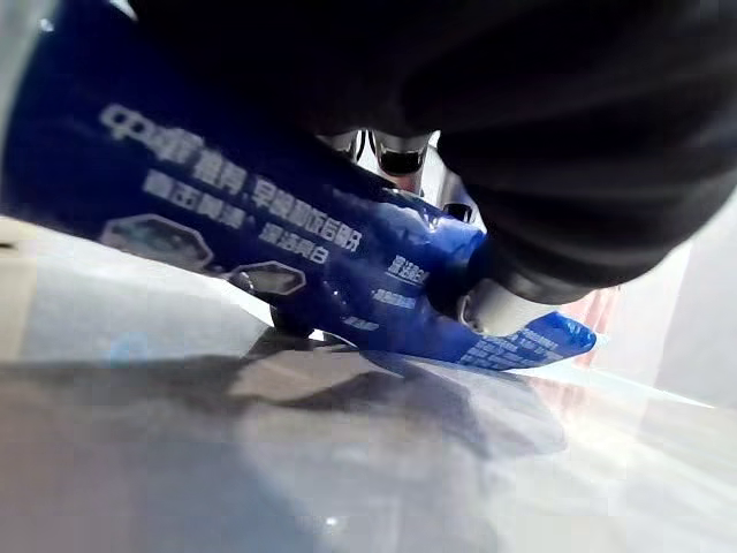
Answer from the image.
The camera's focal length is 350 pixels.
What's the z-distance of pixel (661, 498) from the camera? Answer in mm.
Around 133 mm.

What's the z-distance of pixel (16, 150) from the camera? Answer in mm.
Around 73 mm.

What's the z-distance of pixel (217, 446) from the camera? Answer in mm.
Around 91 mm.

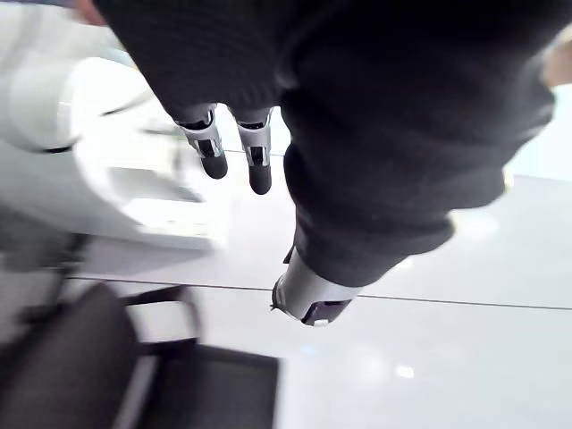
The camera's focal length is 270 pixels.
What's the z-distance of pixel (287, 163) from the camera? Answer in mm.
Around 79 mm.

What's the z-distance of pixel (189, 283) from the camera? Answer in mm.
Around 997 mm.

What's the z-distance of pixel (492, 323) from the camera? Answer in mm.
Around 1081 mm.

